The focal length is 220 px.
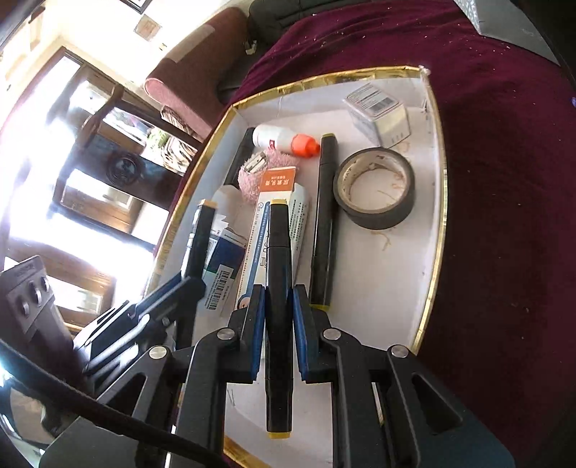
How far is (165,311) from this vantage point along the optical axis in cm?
12.8

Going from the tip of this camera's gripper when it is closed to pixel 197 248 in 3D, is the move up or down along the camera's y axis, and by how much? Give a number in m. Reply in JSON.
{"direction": "up", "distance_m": 0.028}

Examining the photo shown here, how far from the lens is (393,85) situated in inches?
5.42

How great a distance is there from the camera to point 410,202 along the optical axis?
0.121 metres

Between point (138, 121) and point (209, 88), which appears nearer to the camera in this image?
point (209, 88)

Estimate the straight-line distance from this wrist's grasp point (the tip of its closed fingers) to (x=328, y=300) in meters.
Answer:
0.034

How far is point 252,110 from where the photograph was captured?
0.239 metres

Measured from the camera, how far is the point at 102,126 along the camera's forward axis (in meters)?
1.945

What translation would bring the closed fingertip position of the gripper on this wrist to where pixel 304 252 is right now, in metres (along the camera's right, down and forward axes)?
(0.019, -0.025, 0.034)

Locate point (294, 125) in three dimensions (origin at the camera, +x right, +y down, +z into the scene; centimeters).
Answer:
(1.9, -12.3, 22.2)

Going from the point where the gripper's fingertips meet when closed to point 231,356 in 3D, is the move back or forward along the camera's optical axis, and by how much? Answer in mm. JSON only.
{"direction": "back", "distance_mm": 55}

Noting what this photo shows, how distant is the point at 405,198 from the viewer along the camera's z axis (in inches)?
4.59

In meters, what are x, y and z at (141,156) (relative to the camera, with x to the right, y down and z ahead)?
(-0.405, -0.239, 0.543)

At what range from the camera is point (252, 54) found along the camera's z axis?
1038 millimetres

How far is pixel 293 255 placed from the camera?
0.156 m

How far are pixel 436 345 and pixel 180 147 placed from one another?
5.740 feet

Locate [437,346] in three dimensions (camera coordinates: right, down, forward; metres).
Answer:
(0.094, 0.064, 0.093)

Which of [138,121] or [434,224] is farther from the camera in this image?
[138,121]

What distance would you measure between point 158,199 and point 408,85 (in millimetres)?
653

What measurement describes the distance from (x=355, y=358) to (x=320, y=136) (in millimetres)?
190

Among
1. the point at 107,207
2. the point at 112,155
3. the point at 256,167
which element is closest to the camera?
the point at 256,167

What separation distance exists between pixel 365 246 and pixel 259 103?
20.1cm

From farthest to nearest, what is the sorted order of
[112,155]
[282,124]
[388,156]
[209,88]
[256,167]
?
1. [209,88]
2. [112,155]
3. [282,124]
4. [256,167]
5. [388,156]

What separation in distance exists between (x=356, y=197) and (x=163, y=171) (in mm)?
609

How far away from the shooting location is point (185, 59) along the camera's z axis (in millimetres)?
859

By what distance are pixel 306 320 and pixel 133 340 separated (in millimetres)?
99

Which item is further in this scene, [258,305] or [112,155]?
[112,155]
